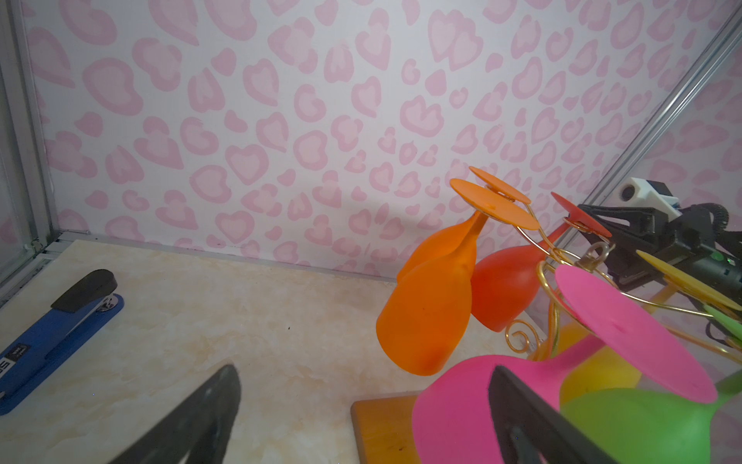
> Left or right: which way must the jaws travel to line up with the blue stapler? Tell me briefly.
From what I can see, left.
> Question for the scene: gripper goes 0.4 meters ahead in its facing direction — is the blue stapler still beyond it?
no
